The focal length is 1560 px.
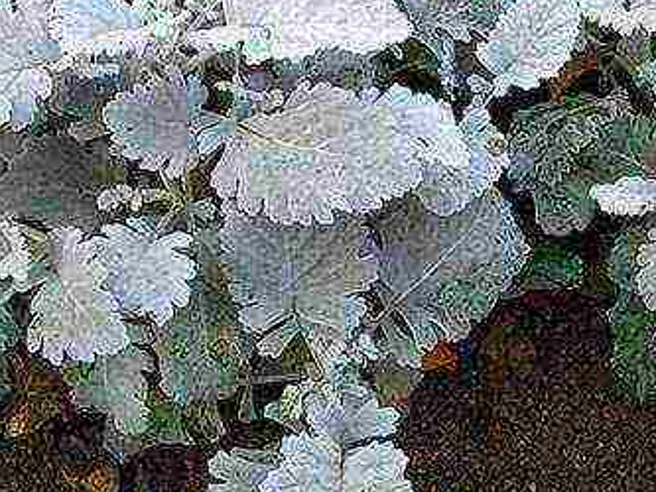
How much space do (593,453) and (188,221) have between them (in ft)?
2.73

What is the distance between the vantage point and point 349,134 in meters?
1.81

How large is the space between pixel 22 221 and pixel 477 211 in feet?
2.01

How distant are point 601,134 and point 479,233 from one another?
0.99 feet

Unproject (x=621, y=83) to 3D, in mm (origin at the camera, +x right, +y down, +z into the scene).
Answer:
(459, -254, 2429)

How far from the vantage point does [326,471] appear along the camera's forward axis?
1899mm

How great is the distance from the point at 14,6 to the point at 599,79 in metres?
0.92

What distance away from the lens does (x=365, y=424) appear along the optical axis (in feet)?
6.43

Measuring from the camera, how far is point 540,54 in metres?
2.05

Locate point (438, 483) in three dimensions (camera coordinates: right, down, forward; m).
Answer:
(0.17, 0.37, 2.45)

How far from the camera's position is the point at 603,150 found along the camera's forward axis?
221 centimetres

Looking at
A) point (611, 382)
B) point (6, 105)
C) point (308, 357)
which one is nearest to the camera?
point (6, 105)

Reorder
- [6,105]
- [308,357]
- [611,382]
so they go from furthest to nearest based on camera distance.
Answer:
[611,382], [308,357], [6,105]

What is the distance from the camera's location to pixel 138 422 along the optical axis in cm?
194

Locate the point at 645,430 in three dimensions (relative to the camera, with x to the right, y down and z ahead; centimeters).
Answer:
(50, 29, 248)

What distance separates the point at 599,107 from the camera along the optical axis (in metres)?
2.24

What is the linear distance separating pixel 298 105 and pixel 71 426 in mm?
881

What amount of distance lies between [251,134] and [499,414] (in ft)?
2.73

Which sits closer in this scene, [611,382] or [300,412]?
[300,412]

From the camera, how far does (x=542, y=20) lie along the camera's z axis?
2060mm

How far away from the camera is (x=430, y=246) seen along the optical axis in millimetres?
2040
